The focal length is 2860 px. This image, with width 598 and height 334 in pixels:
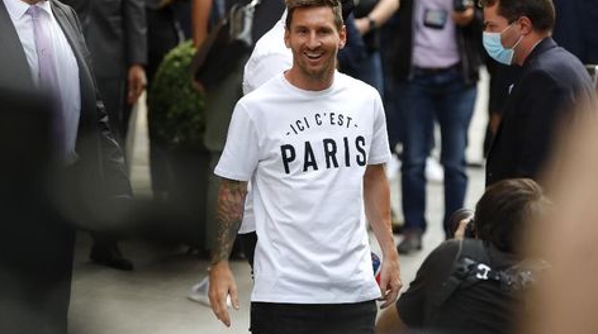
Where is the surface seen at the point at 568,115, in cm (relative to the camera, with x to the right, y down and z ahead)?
(97, -18, 1025)

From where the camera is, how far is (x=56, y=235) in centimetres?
307

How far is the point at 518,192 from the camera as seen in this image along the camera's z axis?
307 inches

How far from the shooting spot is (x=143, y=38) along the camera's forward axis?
15.2 metres

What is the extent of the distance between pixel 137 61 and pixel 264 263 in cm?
716

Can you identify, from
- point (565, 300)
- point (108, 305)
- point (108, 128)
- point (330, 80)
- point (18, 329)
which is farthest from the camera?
point (108, 128)

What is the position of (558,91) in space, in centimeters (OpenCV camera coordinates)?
(93, -27, 1021)

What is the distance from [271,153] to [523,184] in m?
0.71

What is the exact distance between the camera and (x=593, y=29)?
15.4 meters

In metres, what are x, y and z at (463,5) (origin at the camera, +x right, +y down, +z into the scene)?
(0.92, -0.91, 16.06)

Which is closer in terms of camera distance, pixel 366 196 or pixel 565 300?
pixel 565 300

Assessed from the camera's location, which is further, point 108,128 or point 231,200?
point 108,128

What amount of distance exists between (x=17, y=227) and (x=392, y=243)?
5949 millimetres

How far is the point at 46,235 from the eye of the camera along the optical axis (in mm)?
2976

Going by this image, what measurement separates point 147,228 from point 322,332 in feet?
16.8

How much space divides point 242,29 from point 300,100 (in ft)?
15.3

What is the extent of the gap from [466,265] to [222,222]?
700 millimetres

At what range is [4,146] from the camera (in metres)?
2.76

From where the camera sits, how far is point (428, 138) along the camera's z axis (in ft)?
53.9

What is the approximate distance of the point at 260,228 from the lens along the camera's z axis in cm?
814

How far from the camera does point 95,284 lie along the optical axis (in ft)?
15.5

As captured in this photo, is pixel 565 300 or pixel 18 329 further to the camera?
pixel 565 300

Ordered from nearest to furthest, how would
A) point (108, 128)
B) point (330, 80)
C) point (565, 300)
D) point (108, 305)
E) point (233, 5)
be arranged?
1. point (108, 305)
2. point (565, 300)
3. point (330, 80)
4. point (108, 128)
5. point (233, 5)
